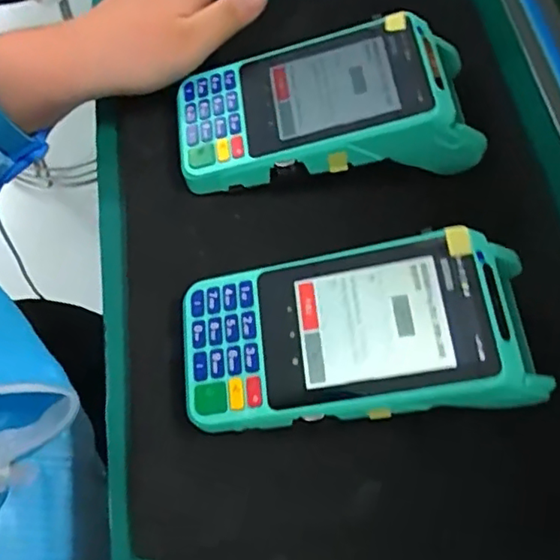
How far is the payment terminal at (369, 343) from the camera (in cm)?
27.8
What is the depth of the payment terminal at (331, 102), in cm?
33.7
